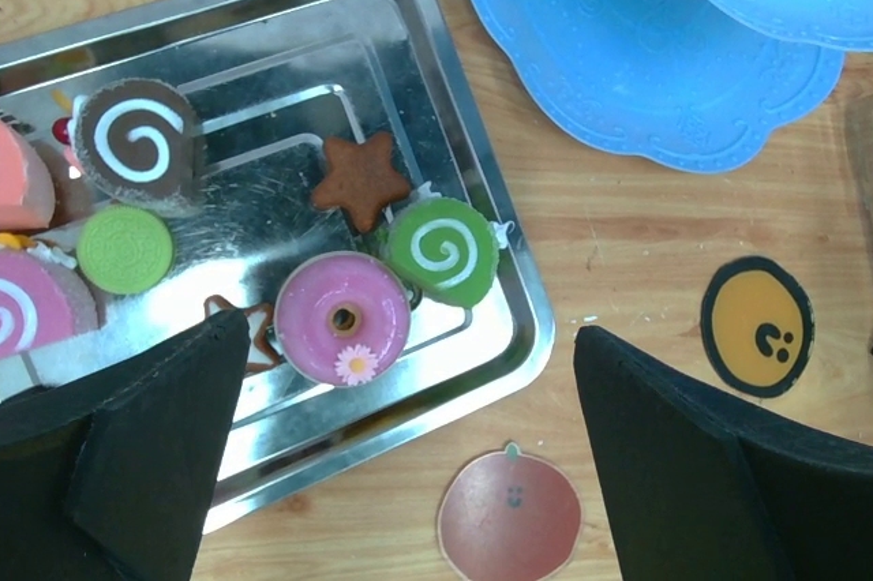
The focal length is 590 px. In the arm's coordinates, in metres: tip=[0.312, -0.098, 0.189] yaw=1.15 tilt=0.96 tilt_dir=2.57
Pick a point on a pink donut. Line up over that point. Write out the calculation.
Pink donut: at (343, 318)
Spot straight below the gripper: (352, 317)
Gap right in the picture ~ -0.005 m
Gap up in the picture ~ -0.001 m
Picture right, in the arm's axes = (cos(yaw), sin(yaw)) = (cos(1.15), sin(1.15)) = (0.408, 0.913)
Picture up, in the arm's axes = (-sin(yaw), cos(yaw)) = (-0.913, 0.408)
Move = gap right * picture right + gap up * picture up = -0.005 * (0.408, 0.913) + (-0.001) * (-0.913, 0.408) = (-0.001, -0.005) m
Goal = tip + move = (0.312, -0.098) + (-0.001, -0.005) = (0.311, -0.103) m
Length of the move = sqrt((-0.001)**2 + (-0.005)**2) = 0.005 m
Lined up to begin with (within 0.02 m)? 0.005 < 0.02, so yes
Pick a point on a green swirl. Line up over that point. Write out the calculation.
Green swirl: at (442, 250)
Spot straight below the gripper: (352, 317)
Gap right in the picture ~ 0.043 m
Gap up in the picture ~ 0.034 m
Picture right, in the arm's axes = (cos(yaw), sin(yaw)) = (cos(1.15), sin(1.15)) = (0.408, 0.913)
Picture up, in the arm's axes = (-sin(yaw), cos(yaw)) = (-0.913, 0.408)
Move = gap right * picture right + gap up * picture up = 0.043 * (0.408, 0.913) + 0.034 * (-0.913, 0.408) = (-0.013, 0.053) m
Goal = tip + move = (0.312, -0.098) + (-0.013, 0.053) = (0.299, -0.045) m
Length of the move = sqrt((-0.013)**2 + 0.053**2) = 0.055 m
Lined up to begin with (within 0.02 m)? 0.055 >= 0.02, so no
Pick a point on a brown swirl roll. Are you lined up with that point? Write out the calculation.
Brown swirl roll: at (141, 142)
Spot straight below the gripper: (352, 317)
Gap right in the picture ~ -0.101 m
Gap up in the picture ~ 0.079 m
Picture right, in the arm's axes = (cos(yaw), sin(yaw)) = (cos(1.15), sin(1.15)) = (0.408, 0.913)
Picture up, in the arm's axes = (-sin(yaw), cos(yaw)) = (-0.913, 0.408)
Move = gap right * picture right + gap up * picture up = -0.101 * (0.408, 0.913) + 0.079 * (-0.913, 0.408) = (-0.113, -0.060) m
Goal = tip + move = (0.312, -0.098) + (-0.113, -0.060) = (0.199, -0.158) m
Length of the move = sqrt((-0.113)**2 + (-0.060)**2) = 0.128 m
Lined up (within 0.02 m)? 0.128 >= 0.02, so no
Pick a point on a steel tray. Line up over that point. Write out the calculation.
Steel tray: at (479, 186)
Spot straight below the gripper: (352, 317)
Gap right in the picture ~ 0.070 m
Gap up in the picture ~ 0.073 m
Picture right, in the arm's axes = (cos(yaw), sin(yaw)) = (cos(1.15), sin(1.15)) = (0.408, 0.913)
Picture up, in the arm's axes = (-sin(yaw), cos(yaw)) = (-0.913, 0.408)
Move = gap right * picture right + gap up * picture up = 0.070 * (0.408, 0.913) + 0.073 * (-0.913, 0.408) = (-0.038, 0.094) m
Goal = tip + move = (0.312, -0.098) + (-0.038, 0.094) = (0.274, -0.004) m
Length of the move = sqrt((-0.038)**2 + 0.094**2) = 0.101 m
Lined up to begin with (within 0.02 m)? 0.101 >= 0.02, so no
